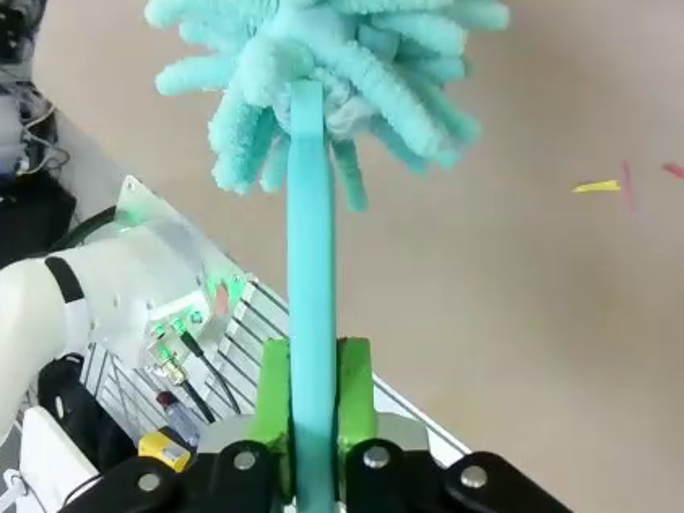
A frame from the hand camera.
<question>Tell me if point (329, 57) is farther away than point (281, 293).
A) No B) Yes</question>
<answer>A) No</answer>
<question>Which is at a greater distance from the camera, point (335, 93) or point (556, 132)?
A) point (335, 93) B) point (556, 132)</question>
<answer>B) point (556, 132)</answer>
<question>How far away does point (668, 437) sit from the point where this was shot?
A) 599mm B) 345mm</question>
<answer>B) 345mm</answer>
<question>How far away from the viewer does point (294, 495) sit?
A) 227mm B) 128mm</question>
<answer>B) 128mm</answer>
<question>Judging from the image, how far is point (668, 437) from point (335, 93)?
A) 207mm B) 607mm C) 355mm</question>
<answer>C) 355mm</answer>
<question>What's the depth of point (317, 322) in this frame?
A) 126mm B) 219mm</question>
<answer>A) 126mm</answer>
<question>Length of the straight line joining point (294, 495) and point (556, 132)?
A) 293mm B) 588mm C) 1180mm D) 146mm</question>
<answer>A) 293mm</answer>
